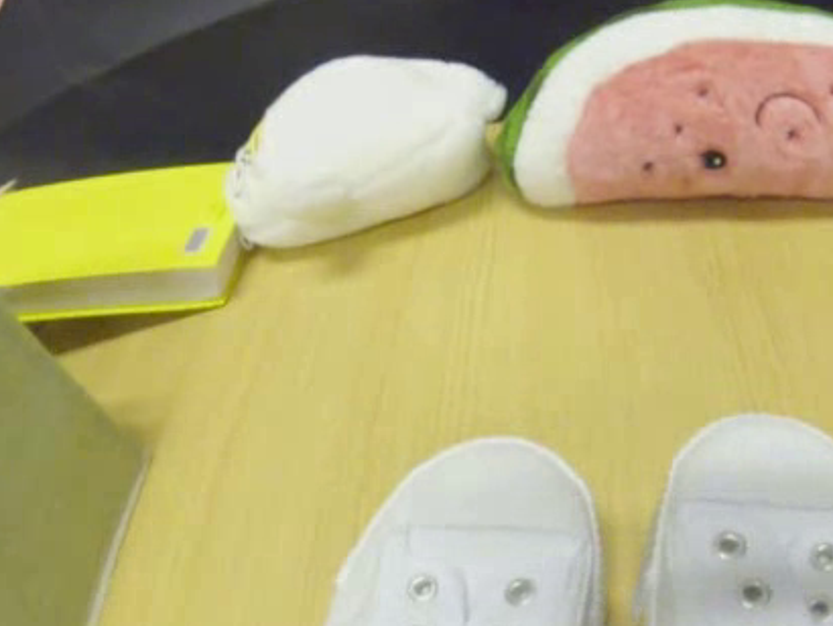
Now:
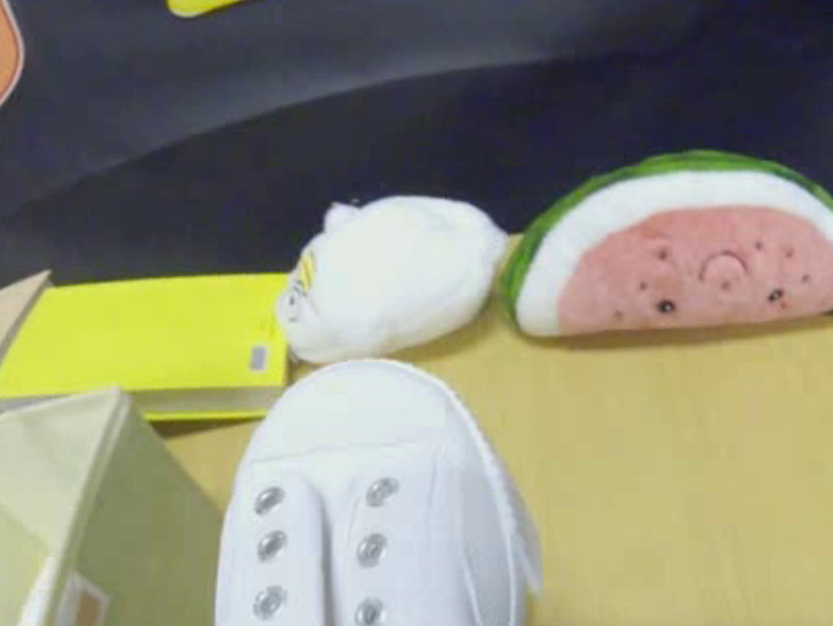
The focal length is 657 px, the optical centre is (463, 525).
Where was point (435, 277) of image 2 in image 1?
[411, 133]
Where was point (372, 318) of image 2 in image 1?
[325, 180]
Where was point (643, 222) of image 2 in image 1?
[673, 51]
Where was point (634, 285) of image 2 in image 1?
[667, 127]
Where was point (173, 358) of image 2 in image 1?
[113, 247]
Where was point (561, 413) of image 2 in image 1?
[572, 294]
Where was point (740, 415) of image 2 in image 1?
[822, 305]
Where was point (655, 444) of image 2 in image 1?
[701, 333]
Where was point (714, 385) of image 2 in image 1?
[785, 268]
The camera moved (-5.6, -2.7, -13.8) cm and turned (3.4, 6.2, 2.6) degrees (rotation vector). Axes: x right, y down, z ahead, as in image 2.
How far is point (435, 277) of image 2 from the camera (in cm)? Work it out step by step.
Same point in image 1: (411, 133)
Lens distortion: too large to triangulate
Estimated depth ≈ 45.8 cm
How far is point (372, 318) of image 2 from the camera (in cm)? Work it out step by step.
Same point in image 1: (325, 180)
Lens distortion: too large to triangulate
Estimated depth ≈ 46.0 cm
